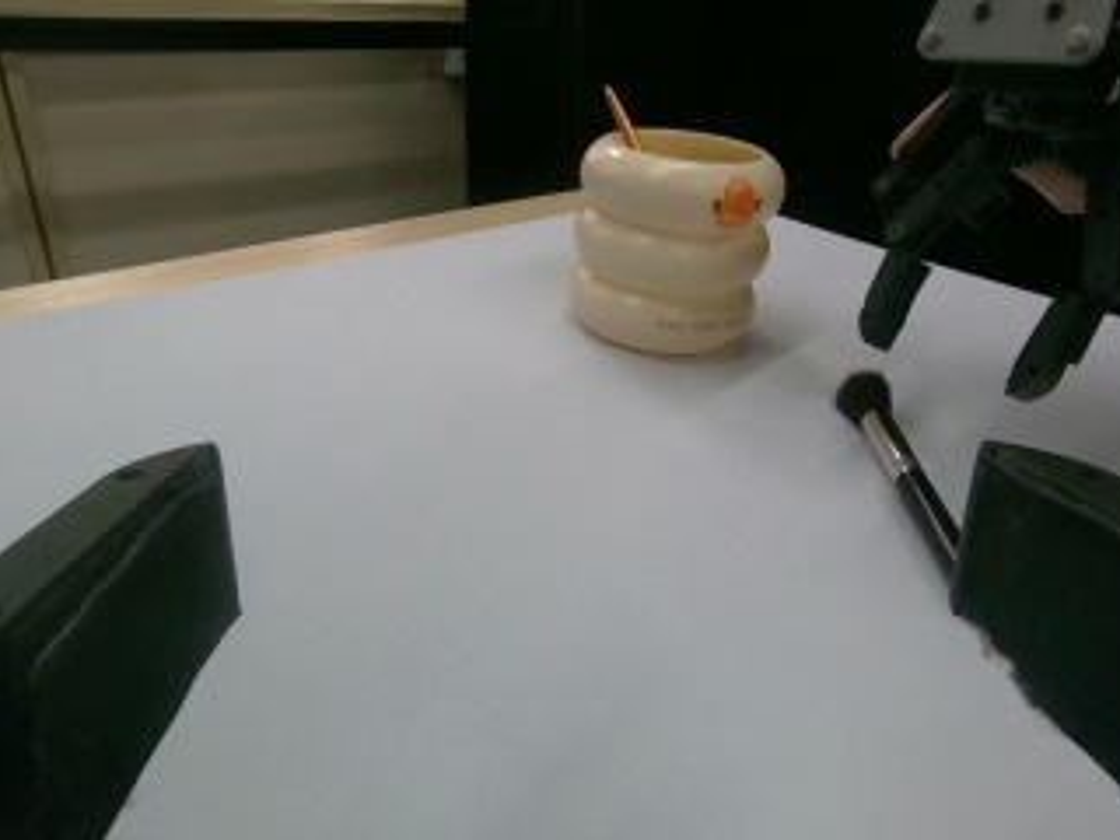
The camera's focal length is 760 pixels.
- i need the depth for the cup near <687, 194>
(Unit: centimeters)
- About 34.6 cm
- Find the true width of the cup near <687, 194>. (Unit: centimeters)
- About 9.6 cm
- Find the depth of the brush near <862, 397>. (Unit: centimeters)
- About 34.4 cm
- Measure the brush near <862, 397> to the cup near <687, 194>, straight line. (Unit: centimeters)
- About 12.2 cm
